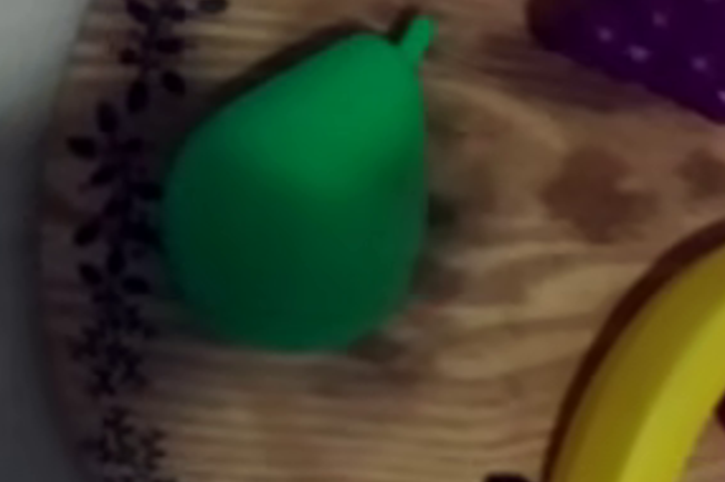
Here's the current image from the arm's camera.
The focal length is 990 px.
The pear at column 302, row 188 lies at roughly 22 centimetres from the camera.
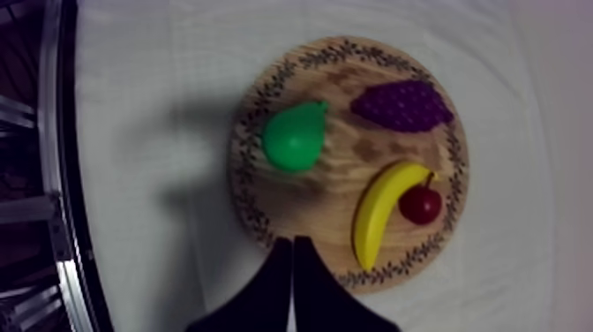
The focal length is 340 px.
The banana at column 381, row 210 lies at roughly 36 centimetres from the camera.
